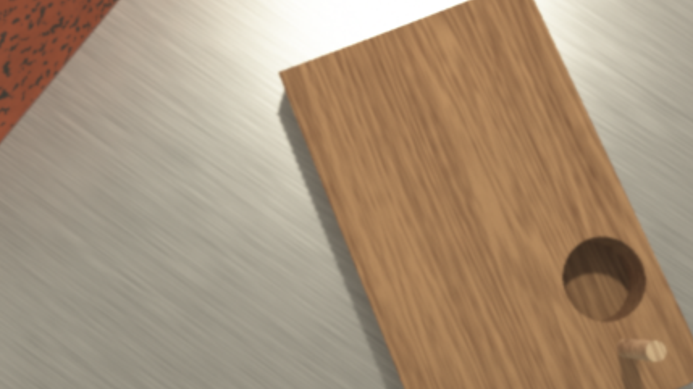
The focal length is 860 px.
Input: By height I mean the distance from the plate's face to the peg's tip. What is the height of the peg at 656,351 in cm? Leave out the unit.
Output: 4.6
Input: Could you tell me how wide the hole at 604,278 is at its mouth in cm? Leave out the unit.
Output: 4.0
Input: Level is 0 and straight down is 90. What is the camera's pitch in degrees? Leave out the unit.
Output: 81
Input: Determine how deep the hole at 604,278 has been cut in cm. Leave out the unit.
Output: 2.9
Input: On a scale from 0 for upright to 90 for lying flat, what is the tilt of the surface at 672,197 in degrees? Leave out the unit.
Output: 90
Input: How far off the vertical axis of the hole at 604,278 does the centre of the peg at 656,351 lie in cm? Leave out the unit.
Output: 3.3
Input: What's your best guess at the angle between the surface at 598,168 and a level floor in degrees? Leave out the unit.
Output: 0
